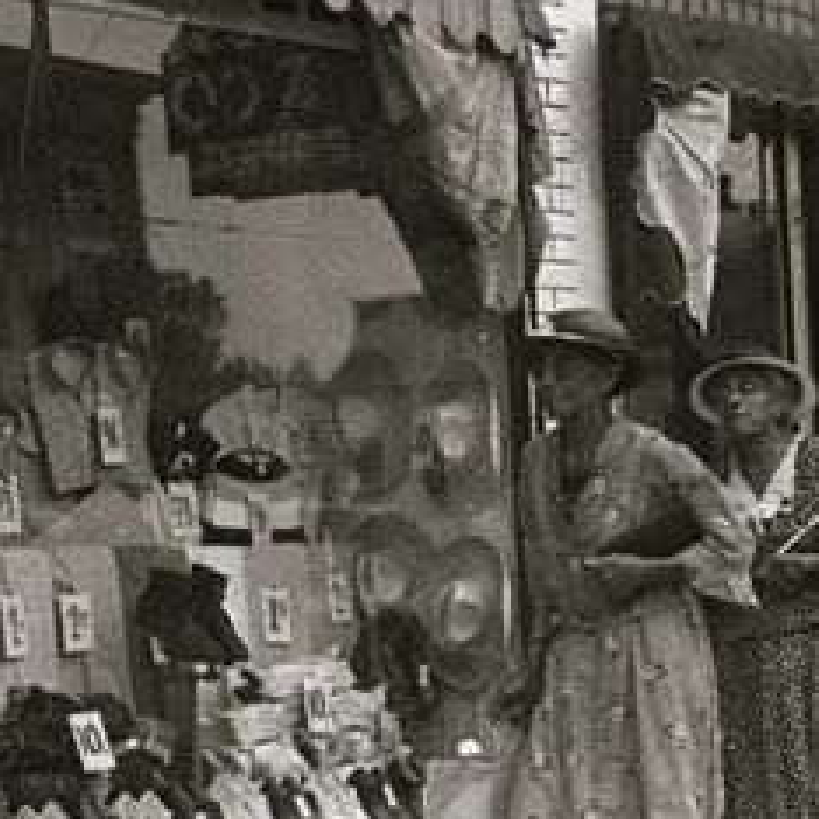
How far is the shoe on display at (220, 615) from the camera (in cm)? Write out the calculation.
Endpoints: (201, 562), (231, 664)
Physical size ≈ 32.3 cm
Size in pixels = √((231 − 201)² + (664 − 562)²) = 106 px
Focal length ≈ 2820 px
Distance from the camera = focal length × physical size ÷ size in pixels = 2820 × 32.3 ÷ 106 = 859.3 cm
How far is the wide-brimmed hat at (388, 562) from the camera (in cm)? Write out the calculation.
Endpoints: (388, 510), (388, 608)
Physical size ≈ 31.5 cm
Size in pixels = 608 − 510 = 98 px
Distance from the camera = focal length × physical size ÷ size in pixels = 2820 × 31.5 ÷ 98 = 906.4 cm
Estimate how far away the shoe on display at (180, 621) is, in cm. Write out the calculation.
Endpoints: (131, 618), (232, 618)
Physical size ≈ 29.9 cm
Size in pixels = 232 − 131 = 101 px
Distance from the camera = focal length × physical size ÷ size in pixels = 2820 × 29.9 ÷ 101 = 834.8 cm
